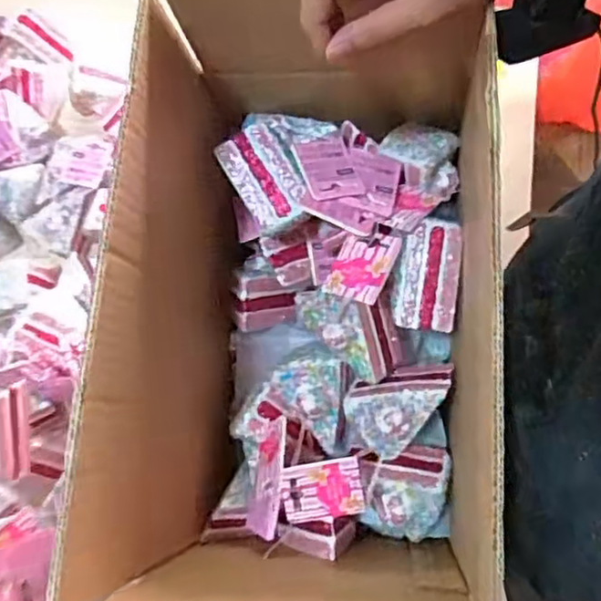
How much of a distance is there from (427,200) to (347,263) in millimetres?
94

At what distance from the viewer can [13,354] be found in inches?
30.34

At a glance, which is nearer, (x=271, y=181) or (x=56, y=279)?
(x=271, y=181)

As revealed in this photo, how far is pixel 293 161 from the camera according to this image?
0.550 meters

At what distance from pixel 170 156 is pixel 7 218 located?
350 millimetres

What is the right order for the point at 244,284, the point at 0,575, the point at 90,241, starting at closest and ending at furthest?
1. the point at 0,575
2. the point at 244,284
3. the point at 90,241

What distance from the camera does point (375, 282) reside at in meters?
0.520

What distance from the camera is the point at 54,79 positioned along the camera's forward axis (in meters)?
0.892

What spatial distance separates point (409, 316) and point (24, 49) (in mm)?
663

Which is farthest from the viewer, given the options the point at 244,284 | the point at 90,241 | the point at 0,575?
the point at 90,241

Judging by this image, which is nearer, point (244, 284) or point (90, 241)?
point (244, 284)

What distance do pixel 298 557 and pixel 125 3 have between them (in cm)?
85.7

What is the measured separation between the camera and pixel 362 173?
0.553m

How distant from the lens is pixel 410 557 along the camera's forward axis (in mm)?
557

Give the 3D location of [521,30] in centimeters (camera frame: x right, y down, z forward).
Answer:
(14.8, -18.1, 42.1)

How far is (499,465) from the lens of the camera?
0.351 meters

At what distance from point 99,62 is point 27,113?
25.0 centimetres

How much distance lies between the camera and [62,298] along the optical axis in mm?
791

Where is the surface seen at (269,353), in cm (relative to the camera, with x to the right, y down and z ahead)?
(-2.5, 4.6, 64.0)

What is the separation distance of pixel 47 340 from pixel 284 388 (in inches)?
11.58

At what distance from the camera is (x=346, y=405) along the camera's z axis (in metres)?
0.580

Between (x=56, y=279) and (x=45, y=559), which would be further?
(x=56, y=279)

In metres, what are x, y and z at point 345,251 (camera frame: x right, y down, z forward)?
(0.039, -0.042, 0.549)
